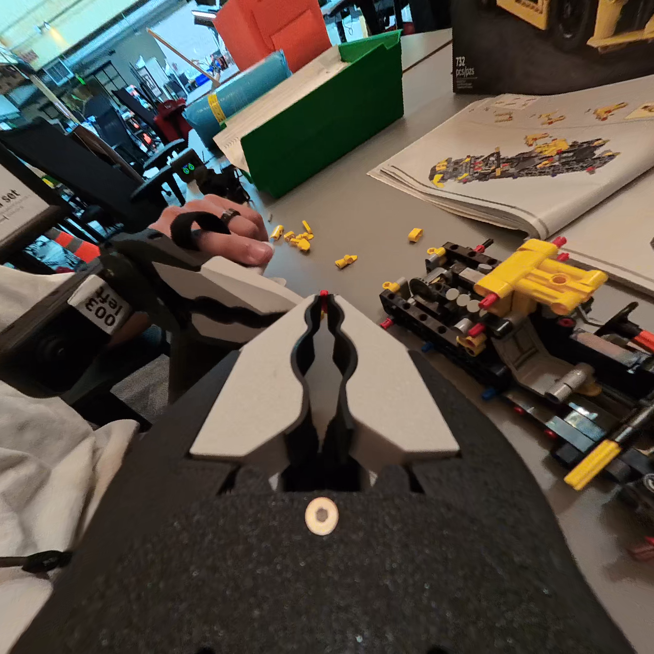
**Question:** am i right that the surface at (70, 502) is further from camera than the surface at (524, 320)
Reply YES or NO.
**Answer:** YES.

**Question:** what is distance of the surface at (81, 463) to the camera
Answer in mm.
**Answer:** Approximately 241 mm.

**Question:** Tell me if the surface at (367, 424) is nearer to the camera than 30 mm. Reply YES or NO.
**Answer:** NO.

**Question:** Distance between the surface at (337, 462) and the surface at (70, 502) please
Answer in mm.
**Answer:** Approximately 210 mm.

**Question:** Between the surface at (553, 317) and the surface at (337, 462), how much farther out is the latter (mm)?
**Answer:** Approximately 41 mm.

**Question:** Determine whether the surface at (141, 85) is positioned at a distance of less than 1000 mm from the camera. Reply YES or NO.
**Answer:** NO.

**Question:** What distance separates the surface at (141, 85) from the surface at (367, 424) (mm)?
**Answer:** Approximately 4099 mm.

